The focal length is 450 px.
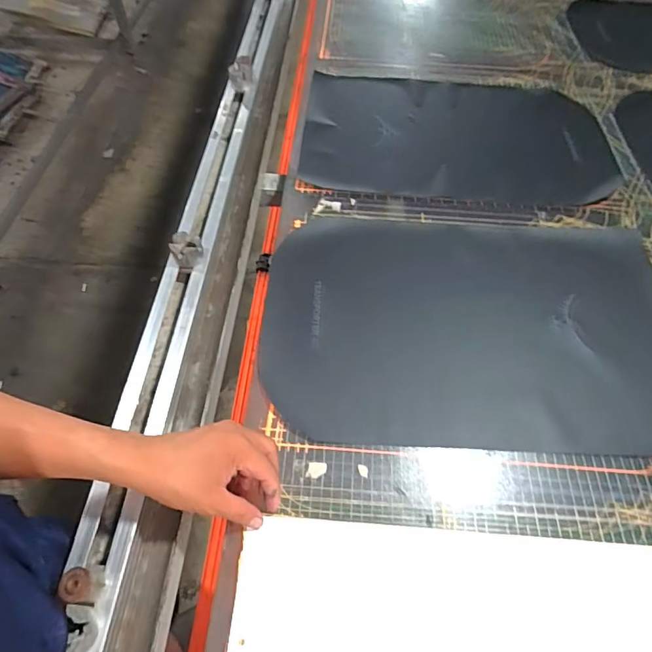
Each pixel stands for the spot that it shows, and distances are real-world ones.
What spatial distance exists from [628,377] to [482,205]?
302mm

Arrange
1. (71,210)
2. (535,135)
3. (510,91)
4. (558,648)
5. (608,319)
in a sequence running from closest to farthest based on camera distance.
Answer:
1. (558,648)
2. (608,319)
3. (535,135)
4. (510,91)
5. (71,210)

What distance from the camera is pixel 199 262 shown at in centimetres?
55.7

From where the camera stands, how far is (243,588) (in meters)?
0.40

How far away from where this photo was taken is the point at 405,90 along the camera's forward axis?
2.698 ft

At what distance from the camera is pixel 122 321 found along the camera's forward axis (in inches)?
59.38

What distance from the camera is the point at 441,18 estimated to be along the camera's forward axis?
3.293ft

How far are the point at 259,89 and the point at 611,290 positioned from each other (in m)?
0.64

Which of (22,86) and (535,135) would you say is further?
(22,86)

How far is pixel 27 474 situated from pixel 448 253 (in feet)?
1.65

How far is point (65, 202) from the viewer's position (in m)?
1.72

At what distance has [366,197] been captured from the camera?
0.67 meters

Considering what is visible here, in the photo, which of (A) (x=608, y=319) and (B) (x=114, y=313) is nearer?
(A) (x=608, y=319)

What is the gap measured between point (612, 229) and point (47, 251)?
170.1 cm

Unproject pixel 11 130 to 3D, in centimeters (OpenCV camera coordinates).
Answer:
(-131.2, -81.5, 187.9)

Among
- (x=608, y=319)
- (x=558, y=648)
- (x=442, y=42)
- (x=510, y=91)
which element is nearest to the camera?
(x=558, y=648)

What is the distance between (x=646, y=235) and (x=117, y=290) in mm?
1490

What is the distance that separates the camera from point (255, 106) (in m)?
0.77

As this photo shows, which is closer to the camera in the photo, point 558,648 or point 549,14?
point 558,648

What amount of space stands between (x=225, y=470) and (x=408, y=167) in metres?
0.57

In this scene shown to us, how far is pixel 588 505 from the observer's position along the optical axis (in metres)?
0.44

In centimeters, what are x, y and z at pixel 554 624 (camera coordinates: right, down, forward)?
(20.3, 26.6, 40.2)

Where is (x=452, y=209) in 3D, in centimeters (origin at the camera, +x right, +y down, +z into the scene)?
(18.6, -17.2, 66.4)
